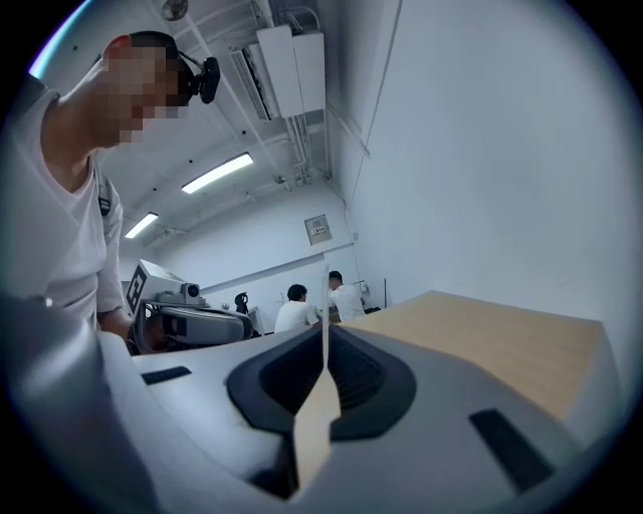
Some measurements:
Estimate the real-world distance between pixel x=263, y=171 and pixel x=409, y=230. ~266 centimetres
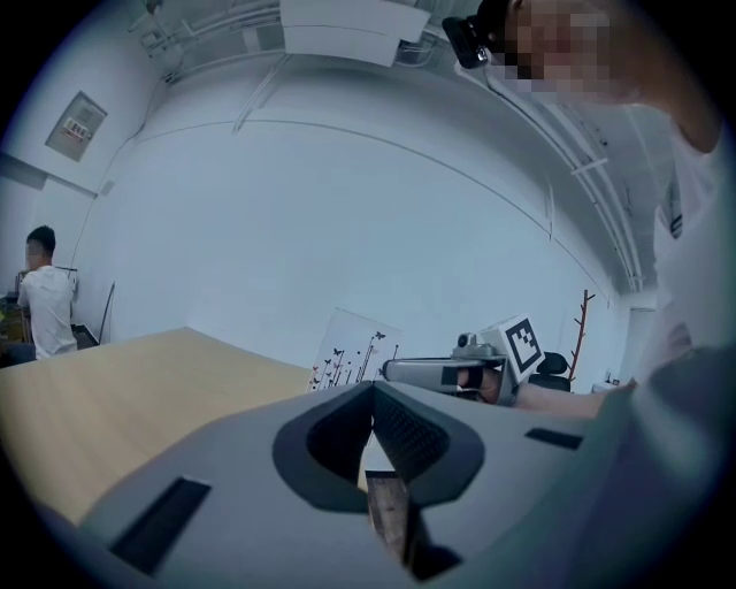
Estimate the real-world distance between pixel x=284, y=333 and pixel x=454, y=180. ~131 centimetres
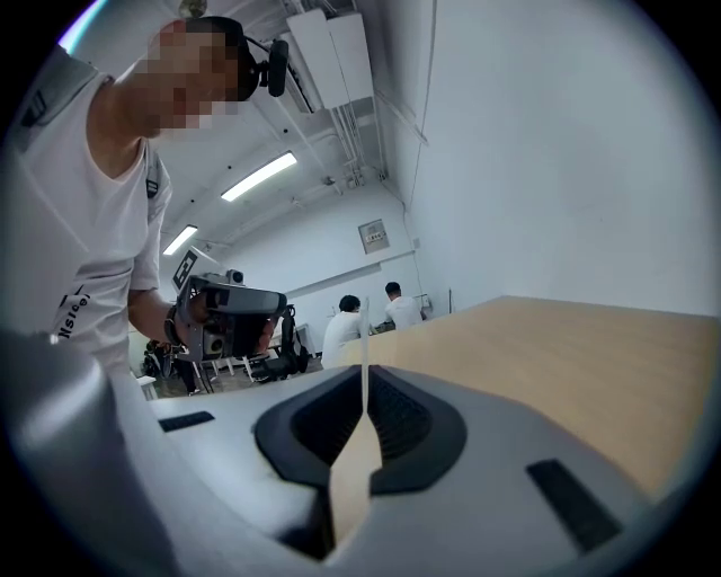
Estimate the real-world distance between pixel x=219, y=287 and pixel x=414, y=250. ~285 centimetres
